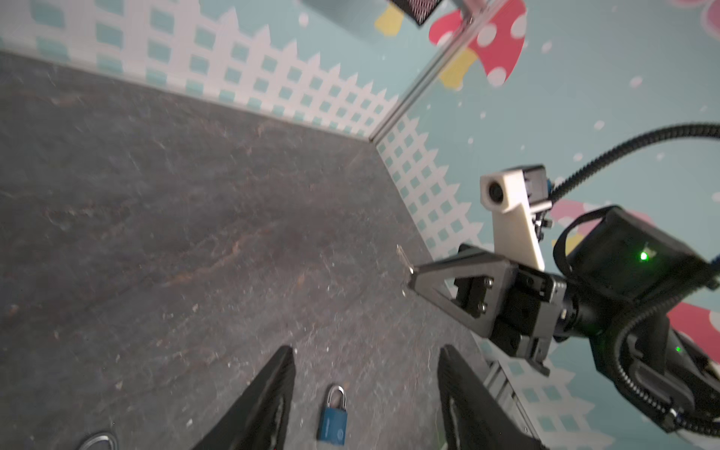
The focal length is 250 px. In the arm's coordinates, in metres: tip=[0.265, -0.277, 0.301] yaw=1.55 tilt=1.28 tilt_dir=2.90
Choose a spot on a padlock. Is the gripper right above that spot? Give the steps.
Padlock: pixel (333, 419)
Going straight down, the gripper lands at: (194, 431)
Error right in the image ~ 0.161 m
Error up in the image ~ 0.016 m
Image right, in the arm's axes = (cos(yaw), sin(yaw)) = (cos(1.55), sin(1.55)) = (0.021, 1.000)
Image up, in the arm's axes = (-sin(yaw), cos(yaw)) = (-1.000, 0.021)
Move = error right * image right + error up * image up = 0.161 * (0.021, 1.000) + 0.016 * (-1.000, 0.021) = (-0.013, 0.161) m
Target = tip + move = (0.265, -0.277) + (-0.013, 0.161) = (0.252, -0.116) m
Length of the move = sqrt((-0.013)**2 + 0.161**2) = 0.162 m
Lined up (within 0.02 m)? 0.162 >= 0.02, so no
